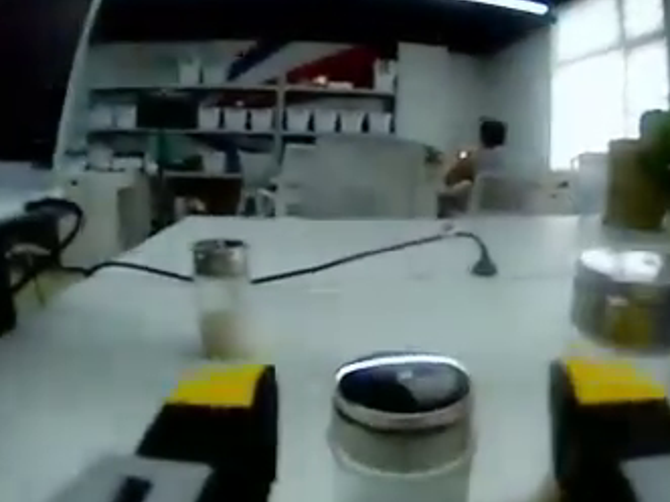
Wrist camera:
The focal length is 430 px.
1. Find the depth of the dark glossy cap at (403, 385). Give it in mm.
around 122 mm
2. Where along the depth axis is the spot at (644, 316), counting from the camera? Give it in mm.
around 107 mm
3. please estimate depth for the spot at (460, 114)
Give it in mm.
around 5130 mm
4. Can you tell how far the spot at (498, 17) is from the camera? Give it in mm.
around 4741 mm
